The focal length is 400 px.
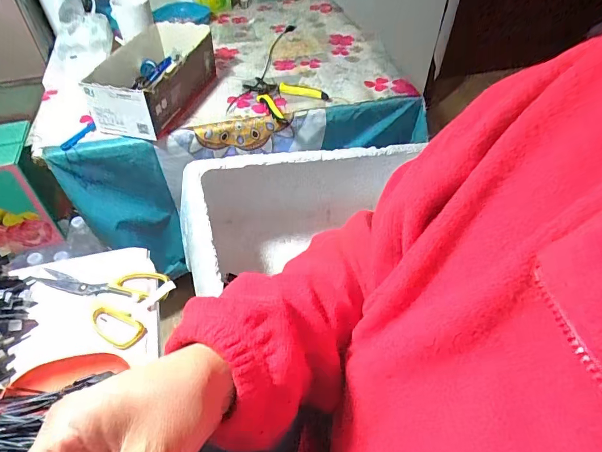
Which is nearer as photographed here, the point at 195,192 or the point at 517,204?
the point at 517,204

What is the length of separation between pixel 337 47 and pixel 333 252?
0.699m

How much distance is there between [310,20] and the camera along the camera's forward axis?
103.3cm

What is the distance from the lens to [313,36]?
95.9cm

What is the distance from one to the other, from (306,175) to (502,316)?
54.5 cm

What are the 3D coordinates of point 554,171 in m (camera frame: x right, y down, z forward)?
(0.131, -0.028, 0.216)

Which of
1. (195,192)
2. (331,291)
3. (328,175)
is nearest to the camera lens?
(331,291)

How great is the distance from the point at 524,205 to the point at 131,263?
0.486 metres

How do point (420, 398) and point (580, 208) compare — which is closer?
point (580, 208)

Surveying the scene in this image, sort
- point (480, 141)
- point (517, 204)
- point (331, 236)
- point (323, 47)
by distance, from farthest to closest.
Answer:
1. point (323, 47)
2. point (331, 236)
3. point (480, 141)
4. point (517, 204)

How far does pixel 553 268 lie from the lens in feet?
0.621

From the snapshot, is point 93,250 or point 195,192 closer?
point 195,192

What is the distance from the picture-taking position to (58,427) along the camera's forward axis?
0.182 m

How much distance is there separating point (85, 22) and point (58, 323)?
61.1 cm

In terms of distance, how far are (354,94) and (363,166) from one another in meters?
0.171

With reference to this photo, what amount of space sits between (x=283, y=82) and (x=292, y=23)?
0.314 m

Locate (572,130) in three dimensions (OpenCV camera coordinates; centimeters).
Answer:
(14.1, -5.0, 21.7)

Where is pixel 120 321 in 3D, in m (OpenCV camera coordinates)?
(-0.217, 0.114, 0.468)

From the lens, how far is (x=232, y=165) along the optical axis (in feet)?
2.093

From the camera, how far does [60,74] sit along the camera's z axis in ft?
2.502

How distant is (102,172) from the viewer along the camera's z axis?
2.318 feet

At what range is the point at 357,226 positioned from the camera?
14.52 inches

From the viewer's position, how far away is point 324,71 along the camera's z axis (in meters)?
0.841
